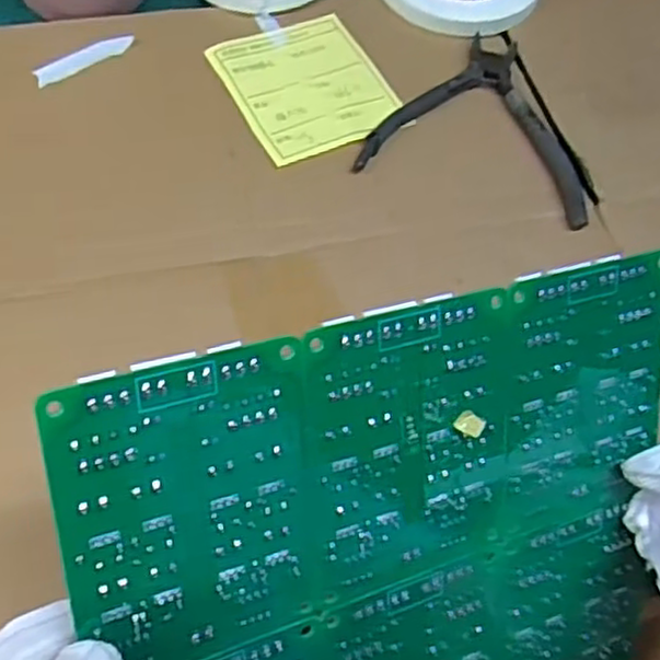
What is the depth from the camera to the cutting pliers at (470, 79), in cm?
46.6
